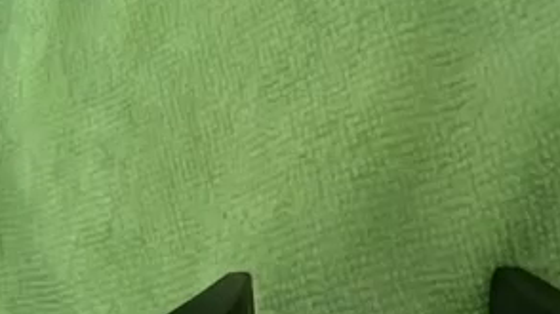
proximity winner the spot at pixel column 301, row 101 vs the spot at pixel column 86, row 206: The spot at pixel column 301, row 101
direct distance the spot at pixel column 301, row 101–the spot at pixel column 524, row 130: 44 mm
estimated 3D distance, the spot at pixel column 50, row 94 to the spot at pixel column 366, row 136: 81 mm
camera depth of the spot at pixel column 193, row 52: 141 mm
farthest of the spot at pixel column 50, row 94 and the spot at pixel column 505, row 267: The spot at pixel column 50, row 94
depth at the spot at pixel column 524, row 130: 106 mm
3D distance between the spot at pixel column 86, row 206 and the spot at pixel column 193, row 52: 44 mm
